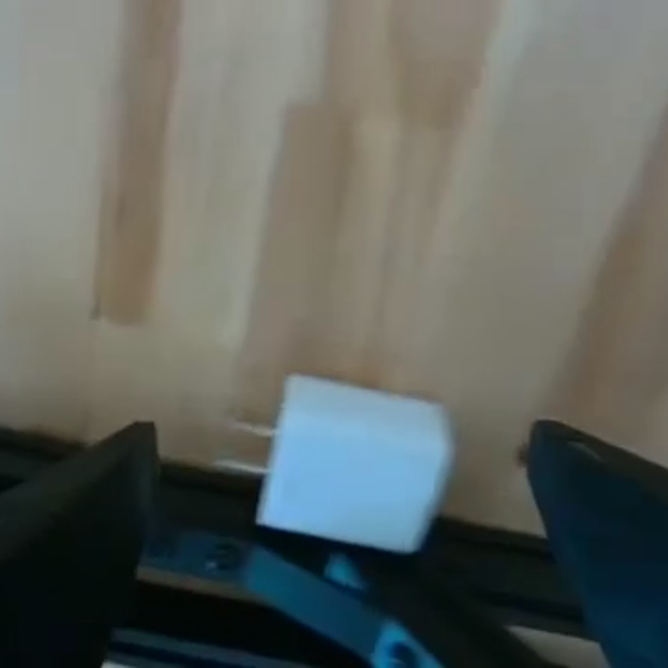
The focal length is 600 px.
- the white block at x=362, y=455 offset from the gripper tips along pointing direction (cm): 3.8
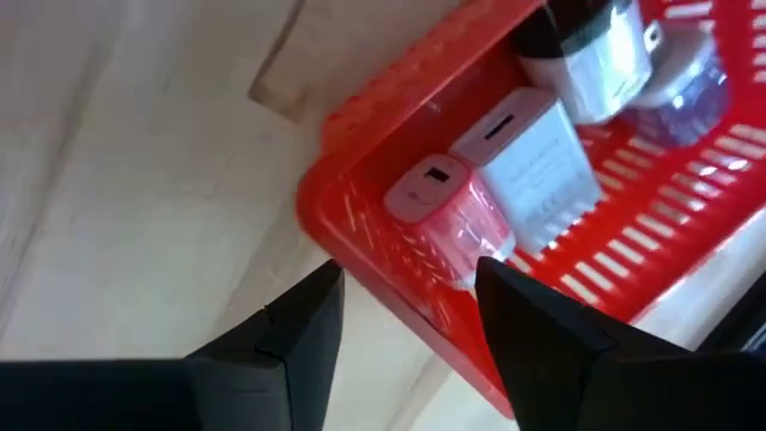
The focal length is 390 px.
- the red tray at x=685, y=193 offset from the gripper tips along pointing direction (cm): 3.6
